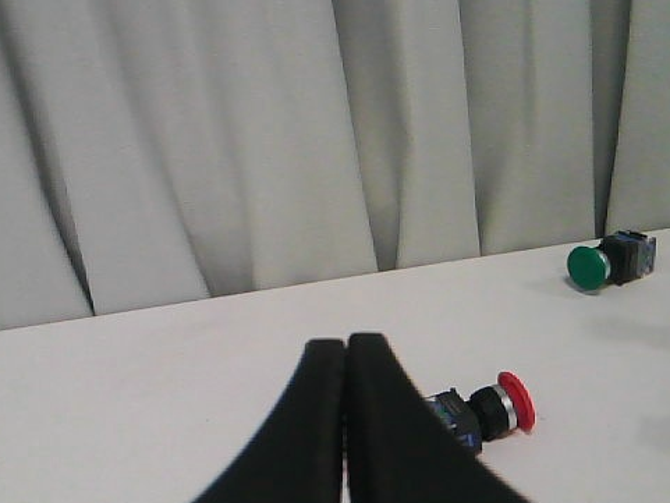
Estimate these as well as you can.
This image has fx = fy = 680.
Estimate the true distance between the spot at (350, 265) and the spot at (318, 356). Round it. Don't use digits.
fifty-six centimetres

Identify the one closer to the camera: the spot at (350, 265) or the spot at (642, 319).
the spot at (642, 319)

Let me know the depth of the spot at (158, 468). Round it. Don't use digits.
forty-six centimetres

